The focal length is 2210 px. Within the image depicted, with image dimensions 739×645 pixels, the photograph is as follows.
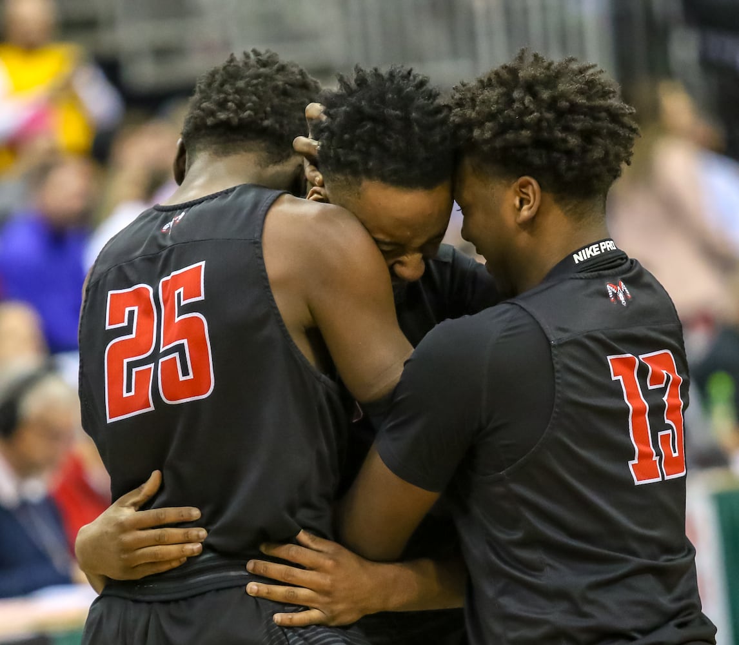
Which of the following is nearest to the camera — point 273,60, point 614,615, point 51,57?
point 614,615

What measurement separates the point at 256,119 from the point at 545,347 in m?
1.07

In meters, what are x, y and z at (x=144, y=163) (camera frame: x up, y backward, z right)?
(1.03, -14.35, -1.46)

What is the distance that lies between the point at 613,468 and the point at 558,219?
60 cm

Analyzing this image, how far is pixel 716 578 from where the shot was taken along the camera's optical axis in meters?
10.5

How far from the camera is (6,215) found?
554 inches

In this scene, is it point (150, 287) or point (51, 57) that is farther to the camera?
point (51, 57)

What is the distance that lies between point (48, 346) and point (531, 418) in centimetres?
919

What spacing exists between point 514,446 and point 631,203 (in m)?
11.5

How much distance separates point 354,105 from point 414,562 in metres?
1.09

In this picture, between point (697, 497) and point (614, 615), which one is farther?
point (697, 497)

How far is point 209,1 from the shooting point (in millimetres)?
17953

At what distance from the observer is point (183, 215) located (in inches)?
197

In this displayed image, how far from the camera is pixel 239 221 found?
15.9 feet

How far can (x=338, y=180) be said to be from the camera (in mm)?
4902

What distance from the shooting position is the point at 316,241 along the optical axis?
4.72 meters

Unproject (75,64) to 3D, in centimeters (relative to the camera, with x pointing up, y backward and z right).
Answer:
(178, -1524, -203)

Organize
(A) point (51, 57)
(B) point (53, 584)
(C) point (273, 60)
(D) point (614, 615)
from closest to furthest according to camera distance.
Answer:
(D) point (614, 615) < (C) point (273, 60) < (B) point (53, 584) < (A) point (51, 57)

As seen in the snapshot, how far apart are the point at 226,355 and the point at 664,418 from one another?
3.17 ft

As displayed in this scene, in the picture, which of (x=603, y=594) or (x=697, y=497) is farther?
(x=697, y=497)

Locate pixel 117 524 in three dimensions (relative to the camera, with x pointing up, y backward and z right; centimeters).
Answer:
(-45, -492, -56)

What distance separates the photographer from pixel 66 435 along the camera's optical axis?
35.3ft

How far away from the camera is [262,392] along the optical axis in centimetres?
470
